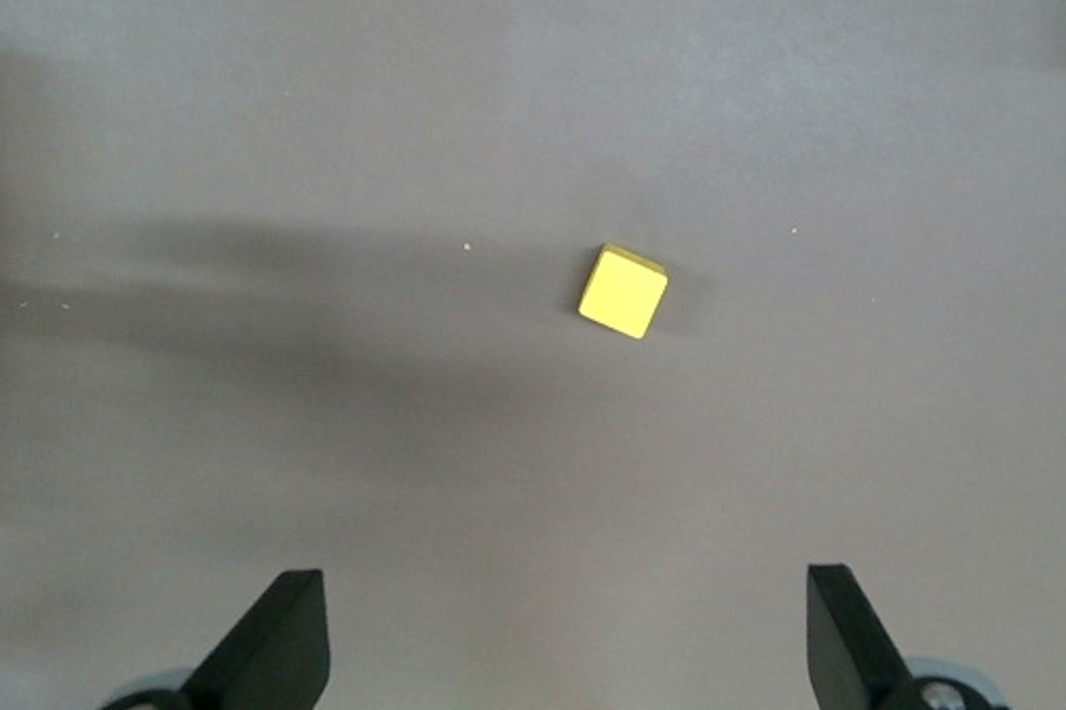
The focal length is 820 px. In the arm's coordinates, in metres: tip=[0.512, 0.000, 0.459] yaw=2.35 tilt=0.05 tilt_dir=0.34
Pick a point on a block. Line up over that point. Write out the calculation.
Block: at (625, 292)
Spot straight below the gripper: (612, 277)
Offset right in the picture ≈ 0.010 m
Offset up in the picture ≈ -0.011 m
Picture right, in the arm's axes = (cos(yaw), sin(yaw)) = (cos(2.35), sin(2.35)) = (-0.703, 0.711)
Picture up, in the arm's axes = (-sin(yaw), cos(yaw)) = (-0.711, -0.703)
Move = offset right · picture right + offset up · picture up = 0.010 · (-0.703, 0.711) + (-0.011) · (-0.711, -0.703) = (0.001, 0.015) m
New position = tip + move = (0.512, 0.000) + (0.001, 0.015) = (0.513, 0.015) m
Distance to move = √(0.001² + 0.015²) = 0.015 m
Already lined up (within 0.02 m)? 0.015 < 0.02, so yes
